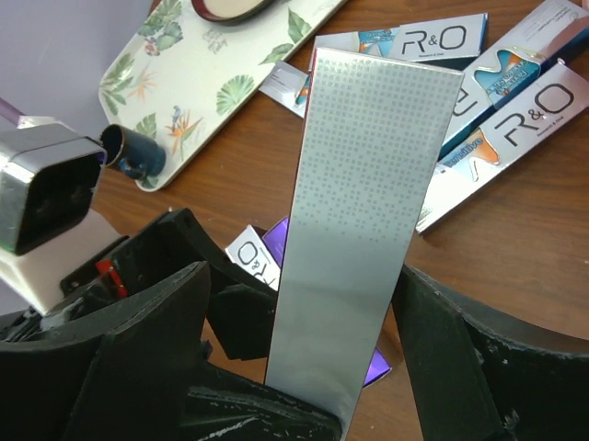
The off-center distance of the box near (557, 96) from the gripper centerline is 21.9 centimeters to the right.
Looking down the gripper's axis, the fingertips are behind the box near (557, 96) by 19.9 centimeters.
